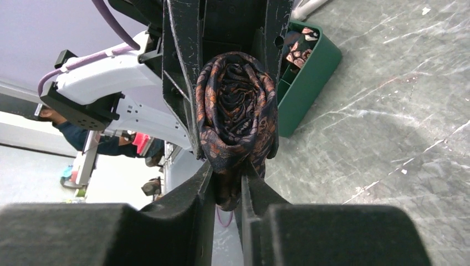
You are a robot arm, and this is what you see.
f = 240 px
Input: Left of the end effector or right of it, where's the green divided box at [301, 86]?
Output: right
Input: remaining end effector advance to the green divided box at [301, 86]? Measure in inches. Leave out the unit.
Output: 11.5
